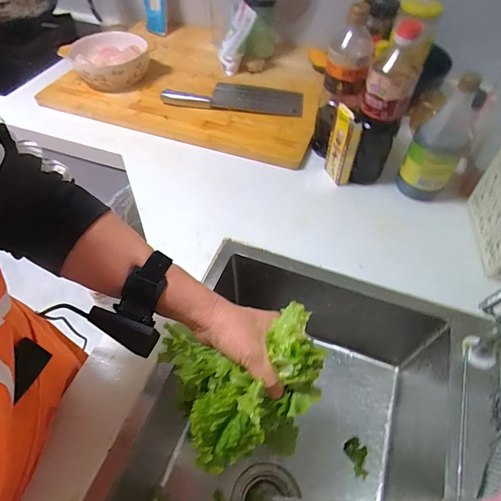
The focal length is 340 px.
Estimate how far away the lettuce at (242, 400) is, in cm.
35.5
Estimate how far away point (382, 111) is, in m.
0.556
